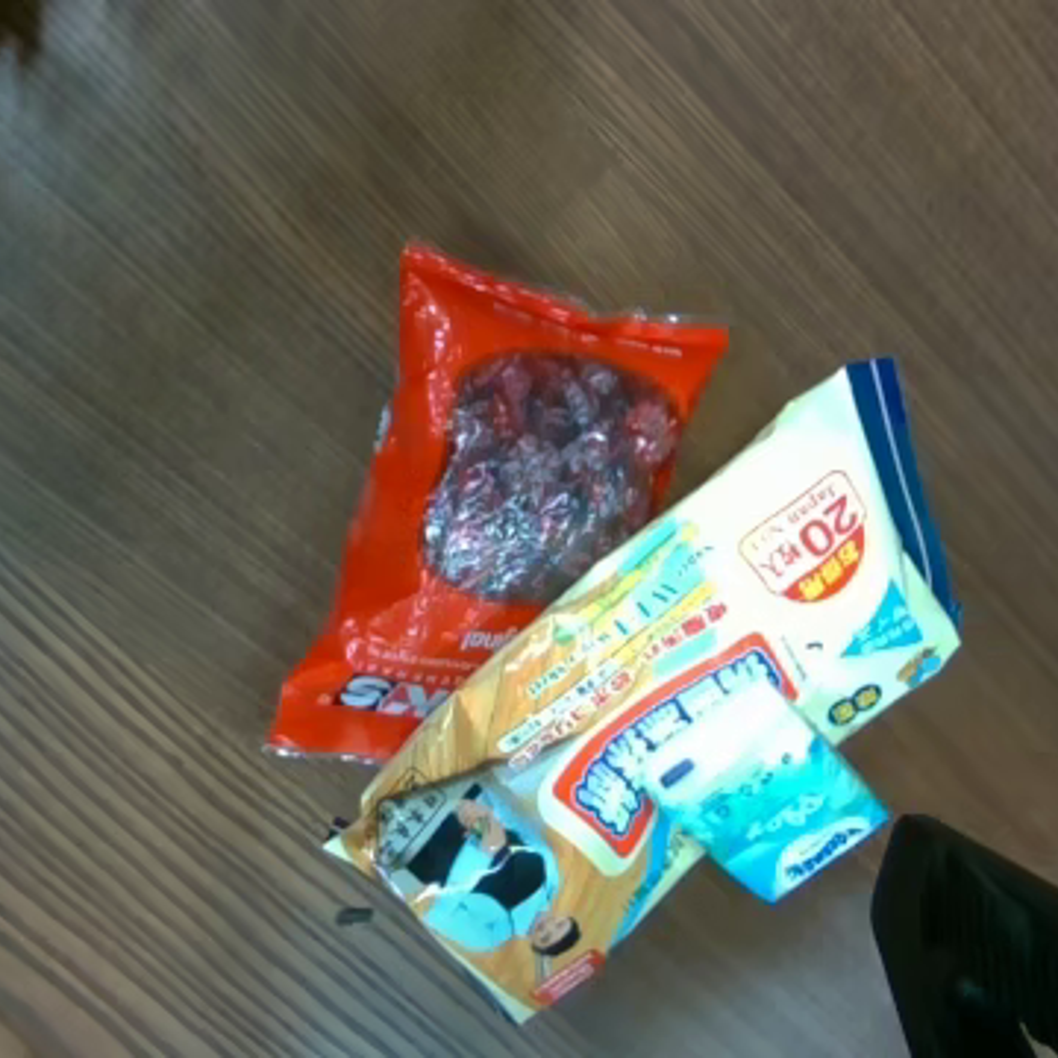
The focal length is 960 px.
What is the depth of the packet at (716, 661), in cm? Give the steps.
Actual size ≈ 20.0 cm
Endpoints: (424, 921), (919, 482)
Apparent size = √((919 − 424)² + (921 − 482)²) = 662 px
Depth = focal length × actual size ÷ apparent size = 960 × 20.0 ÷ 662 = 29.0 cm
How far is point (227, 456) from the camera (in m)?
0.30
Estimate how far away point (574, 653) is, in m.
0.28
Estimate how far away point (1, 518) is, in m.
0.29
